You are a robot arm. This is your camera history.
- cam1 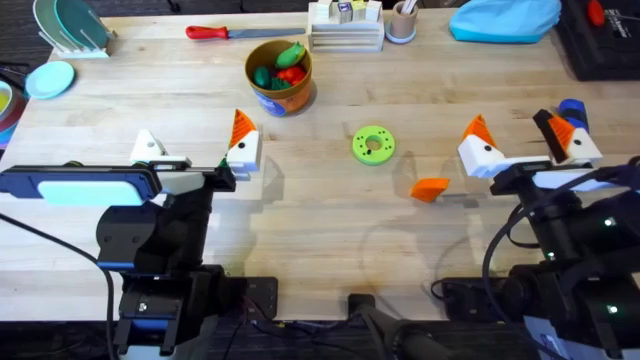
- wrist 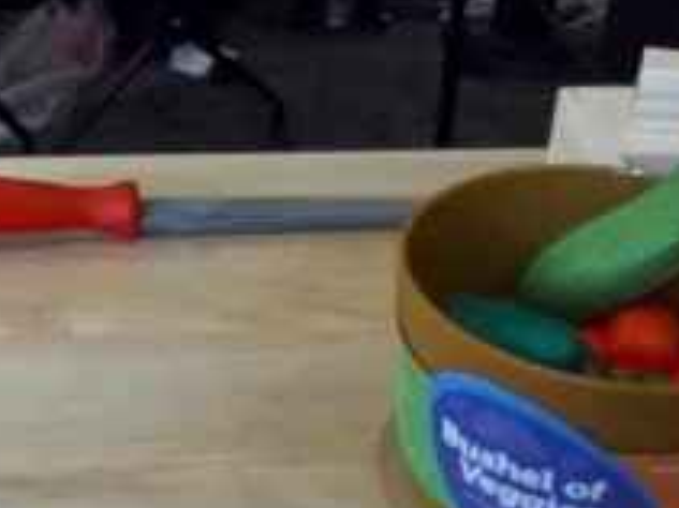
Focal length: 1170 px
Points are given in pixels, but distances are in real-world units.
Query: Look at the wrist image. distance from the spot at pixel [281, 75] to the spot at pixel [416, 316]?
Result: The direct distance between the spot at pixel [281, 75] and the spot at pixel [416, 316] works out to 2.77m.
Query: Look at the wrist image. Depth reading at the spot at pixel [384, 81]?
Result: The range from the camera to the spot at pixel [384, 81] is 3.07m.
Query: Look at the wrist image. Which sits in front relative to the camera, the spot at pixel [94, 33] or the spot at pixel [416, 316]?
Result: Looking at the spot at pixel [94, 33] and the spot at pixel [416, 316], what sits nearer the lens is the spot at pixel [416, 316].
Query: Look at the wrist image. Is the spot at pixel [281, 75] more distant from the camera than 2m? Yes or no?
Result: yes
